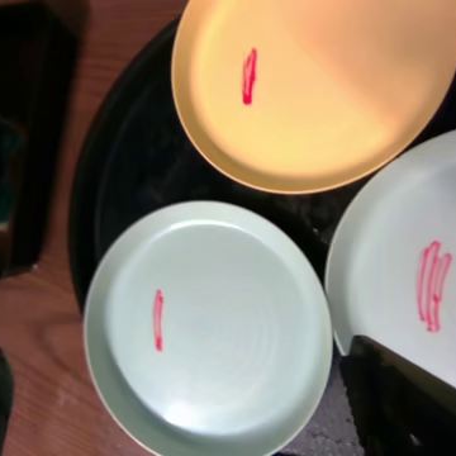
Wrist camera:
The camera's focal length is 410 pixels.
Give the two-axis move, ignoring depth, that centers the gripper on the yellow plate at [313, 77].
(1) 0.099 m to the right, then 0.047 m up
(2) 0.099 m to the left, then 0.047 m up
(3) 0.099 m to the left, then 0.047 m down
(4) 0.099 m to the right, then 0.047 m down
1
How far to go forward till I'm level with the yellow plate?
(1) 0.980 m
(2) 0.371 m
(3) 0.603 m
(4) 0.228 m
4
